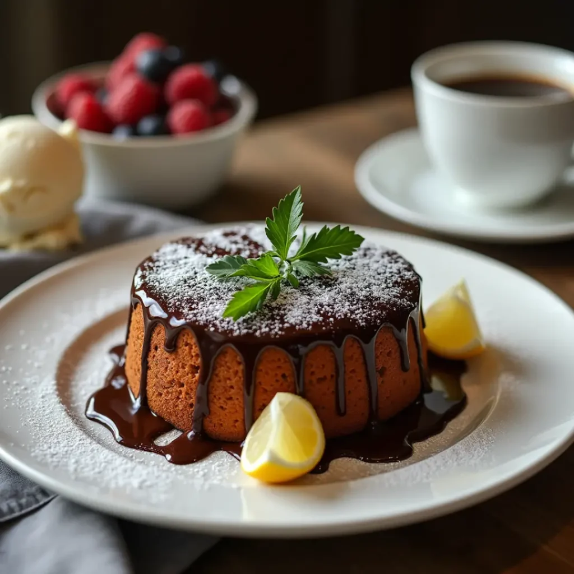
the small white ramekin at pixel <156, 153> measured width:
9.7 centimetres
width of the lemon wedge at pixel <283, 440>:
2.5 centimetres
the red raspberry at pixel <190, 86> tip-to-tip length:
2.5 centimetres
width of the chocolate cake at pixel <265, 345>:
10.8 centimetres
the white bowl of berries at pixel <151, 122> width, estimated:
10.2 centimetres
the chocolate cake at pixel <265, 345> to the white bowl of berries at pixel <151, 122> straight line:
20.2 centimetres
